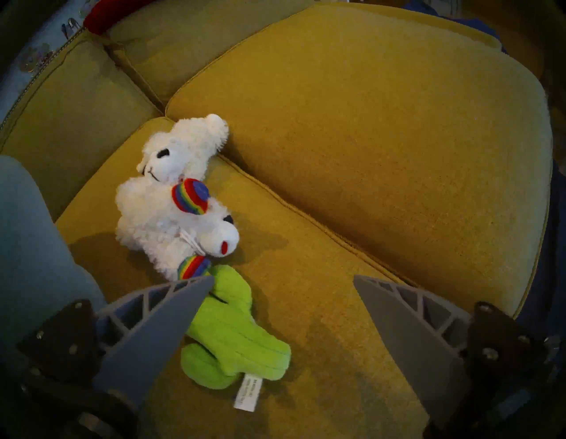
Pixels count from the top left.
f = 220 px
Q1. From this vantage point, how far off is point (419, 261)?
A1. 20.3cm

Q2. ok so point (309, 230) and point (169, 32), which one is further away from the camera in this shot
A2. point (169, 32)

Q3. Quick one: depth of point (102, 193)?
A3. 32.4cm

